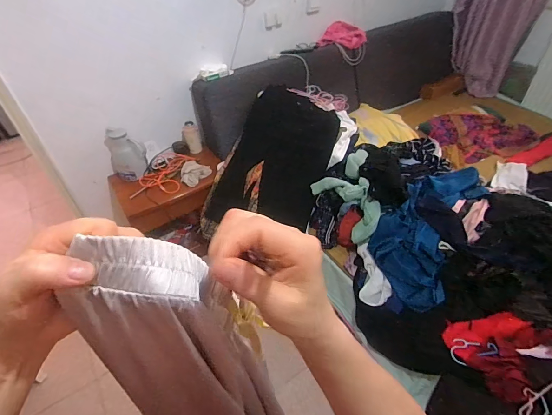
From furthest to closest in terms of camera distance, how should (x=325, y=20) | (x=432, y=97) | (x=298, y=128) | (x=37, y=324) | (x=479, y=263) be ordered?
(x=432, y=97)
(x=325, y=20)
(x=298, y=128)
(x=479, y=263)
(x=37, y=324)

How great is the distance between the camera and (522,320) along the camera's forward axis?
109.9 cm

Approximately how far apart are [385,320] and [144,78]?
156.7cm

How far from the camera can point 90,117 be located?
63.90 inches

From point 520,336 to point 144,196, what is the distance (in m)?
1.622

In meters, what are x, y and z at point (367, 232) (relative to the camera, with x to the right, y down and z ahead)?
(0.377, 0.104, 1.355)

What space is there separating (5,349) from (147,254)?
124 millimetres

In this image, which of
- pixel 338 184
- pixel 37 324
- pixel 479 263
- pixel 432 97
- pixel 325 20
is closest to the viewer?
pixel 37 324

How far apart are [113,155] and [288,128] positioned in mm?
890

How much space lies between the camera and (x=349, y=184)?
1394 mm

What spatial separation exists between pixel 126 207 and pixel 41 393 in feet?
2.880

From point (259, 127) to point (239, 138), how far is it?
126 millimetres

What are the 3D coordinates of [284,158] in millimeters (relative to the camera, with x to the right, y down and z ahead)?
(42, -251, 1708)

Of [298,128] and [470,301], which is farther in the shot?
[298,128]

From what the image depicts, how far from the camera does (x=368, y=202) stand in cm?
139.6

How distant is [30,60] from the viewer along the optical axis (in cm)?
135.3

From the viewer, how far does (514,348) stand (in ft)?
3.369

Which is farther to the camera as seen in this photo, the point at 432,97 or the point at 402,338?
the point at 432,97

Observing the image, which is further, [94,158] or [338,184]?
[94,158]

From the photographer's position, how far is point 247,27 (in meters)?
1.729

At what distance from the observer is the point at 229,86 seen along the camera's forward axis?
5.578 ft

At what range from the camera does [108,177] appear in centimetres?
173.6

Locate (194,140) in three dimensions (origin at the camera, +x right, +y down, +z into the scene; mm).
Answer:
(-450, -370, 1833)
